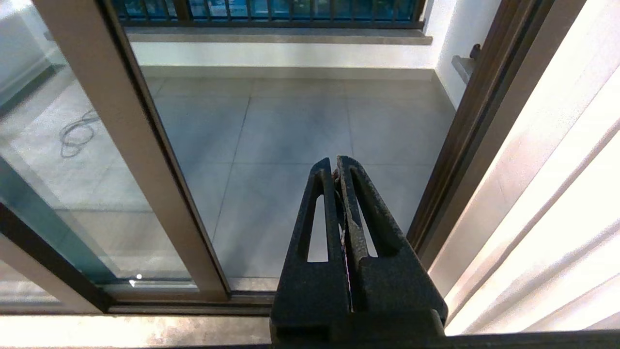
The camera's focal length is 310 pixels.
Depth to the spot at pixel 437,272, please. Round it. -> 80 centimeters
